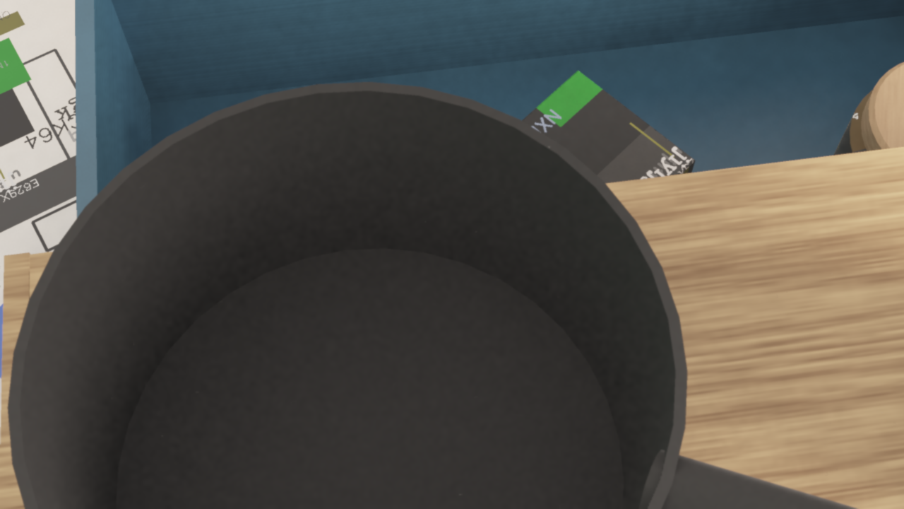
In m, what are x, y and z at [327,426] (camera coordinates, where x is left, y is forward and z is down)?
(0.040, 0.415, 0.055)

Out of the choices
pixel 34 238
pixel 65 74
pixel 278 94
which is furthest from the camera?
pixel 65 74

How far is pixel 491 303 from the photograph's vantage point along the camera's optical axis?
0.43 metres

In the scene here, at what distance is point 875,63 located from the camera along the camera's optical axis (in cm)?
67.2

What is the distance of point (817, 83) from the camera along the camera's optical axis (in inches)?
26.22

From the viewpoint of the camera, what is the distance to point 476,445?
0.41m

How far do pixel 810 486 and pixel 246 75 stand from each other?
1.191ft

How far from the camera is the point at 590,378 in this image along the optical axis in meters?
0.42

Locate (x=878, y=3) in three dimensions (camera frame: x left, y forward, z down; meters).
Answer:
(-0.221, 0.673, -0.130)

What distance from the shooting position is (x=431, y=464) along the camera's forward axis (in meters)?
0.41

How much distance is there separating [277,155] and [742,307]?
0.17 m

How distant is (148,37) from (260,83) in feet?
0.22

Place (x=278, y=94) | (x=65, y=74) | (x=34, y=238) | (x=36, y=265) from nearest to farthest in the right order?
(x=278, y=94)
(x=36, y=265)
(x=34, y=238)
(x=65, y=74)

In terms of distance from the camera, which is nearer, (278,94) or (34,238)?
(278,94)

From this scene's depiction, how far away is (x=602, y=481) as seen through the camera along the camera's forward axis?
0.41 meters

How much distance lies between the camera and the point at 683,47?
0.68 meters

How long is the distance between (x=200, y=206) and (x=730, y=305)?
179 mm

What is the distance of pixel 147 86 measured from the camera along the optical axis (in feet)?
2.13

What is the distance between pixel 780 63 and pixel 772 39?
0.61 inches

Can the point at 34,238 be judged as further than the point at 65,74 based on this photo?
No

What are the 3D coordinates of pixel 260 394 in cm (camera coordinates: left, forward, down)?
(6.2, 42.0, 4.5)

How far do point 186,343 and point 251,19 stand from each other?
0.23 meters

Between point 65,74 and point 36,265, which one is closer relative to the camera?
point 36,265
